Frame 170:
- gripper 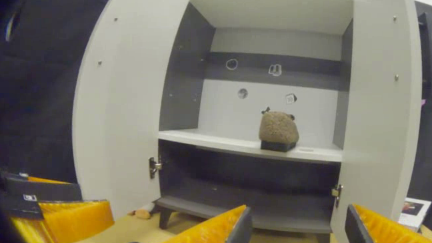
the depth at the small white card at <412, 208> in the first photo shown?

42.0 cm

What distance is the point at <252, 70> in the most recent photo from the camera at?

73.2 cm

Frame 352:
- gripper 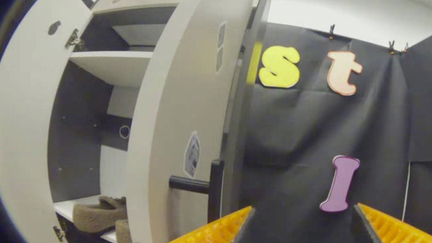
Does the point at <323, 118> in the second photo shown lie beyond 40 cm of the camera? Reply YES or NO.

YES

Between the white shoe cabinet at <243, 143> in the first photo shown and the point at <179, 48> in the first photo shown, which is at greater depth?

The point at <179, 48> in the first photo shown

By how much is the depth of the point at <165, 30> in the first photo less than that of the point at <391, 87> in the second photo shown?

21.7 cm

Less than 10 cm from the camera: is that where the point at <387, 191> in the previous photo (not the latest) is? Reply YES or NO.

NO

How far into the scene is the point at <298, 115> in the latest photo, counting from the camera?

83.0 cm

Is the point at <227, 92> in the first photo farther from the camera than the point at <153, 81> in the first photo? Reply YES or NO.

YES

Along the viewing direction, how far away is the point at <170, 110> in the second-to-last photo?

61.8 cm

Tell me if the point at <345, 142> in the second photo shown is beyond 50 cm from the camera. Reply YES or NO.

YES

